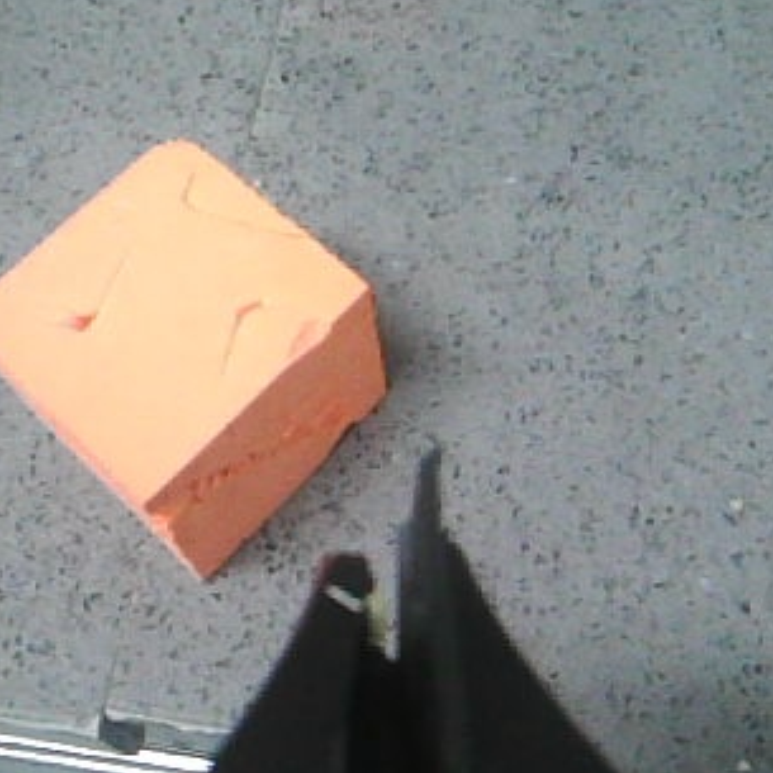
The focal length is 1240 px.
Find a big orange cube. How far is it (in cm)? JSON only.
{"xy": [181, 328], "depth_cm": 25.1}
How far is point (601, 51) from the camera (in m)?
0.347
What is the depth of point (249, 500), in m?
0.275
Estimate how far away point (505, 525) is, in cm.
28.9
